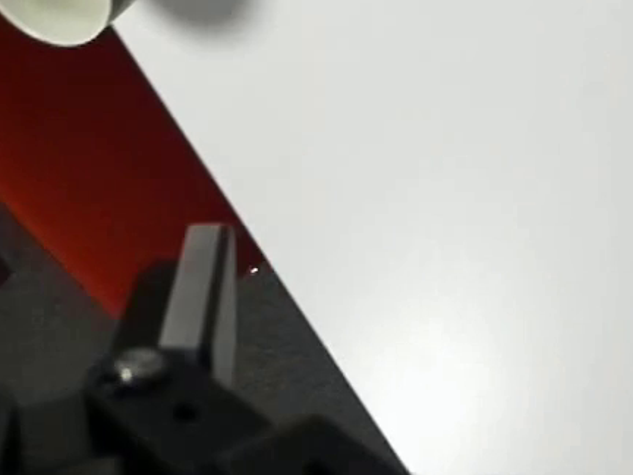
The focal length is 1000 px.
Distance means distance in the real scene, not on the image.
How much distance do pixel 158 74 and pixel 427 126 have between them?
182 millimetres

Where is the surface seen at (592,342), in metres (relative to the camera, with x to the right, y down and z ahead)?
(0.169, 0.063, 0.625)

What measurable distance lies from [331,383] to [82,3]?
4.955ft

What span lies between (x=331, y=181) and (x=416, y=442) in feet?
0.810

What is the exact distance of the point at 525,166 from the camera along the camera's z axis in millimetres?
560

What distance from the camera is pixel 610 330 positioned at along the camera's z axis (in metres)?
0.613

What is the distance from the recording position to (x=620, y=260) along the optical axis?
1.882 feet

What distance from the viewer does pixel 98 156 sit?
0.762m

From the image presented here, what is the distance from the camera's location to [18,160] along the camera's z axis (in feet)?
2.446

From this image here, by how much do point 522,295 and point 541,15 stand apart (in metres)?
0.199

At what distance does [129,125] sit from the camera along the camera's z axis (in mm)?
767

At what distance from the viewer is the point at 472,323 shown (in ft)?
2.176

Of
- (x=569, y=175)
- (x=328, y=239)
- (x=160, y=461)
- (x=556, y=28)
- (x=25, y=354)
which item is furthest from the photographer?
(x=25, y=354)

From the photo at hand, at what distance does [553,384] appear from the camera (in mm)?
668

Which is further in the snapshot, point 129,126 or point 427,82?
point 129,126

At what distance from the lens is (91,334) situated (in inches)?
91.96

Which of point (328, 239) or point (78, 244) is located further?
point (78, 244)

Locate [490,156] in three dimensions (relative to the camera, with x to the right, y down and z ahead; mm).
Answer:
(98, -47, 566)

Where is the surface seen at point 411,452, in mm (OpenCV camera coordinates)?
(72, 163, 789)

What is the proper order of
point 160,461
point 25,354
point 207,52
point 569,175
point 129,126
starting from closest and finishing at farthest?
1. point 160,461
2. point 569,175
3. point 207,52
4. point 129,126
5. point 25,354

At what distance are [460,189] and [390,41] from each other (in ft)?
0.338

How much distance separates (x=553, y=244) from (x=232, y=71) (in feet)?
0.715

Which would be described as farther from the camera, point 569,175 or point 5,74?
point 5,74
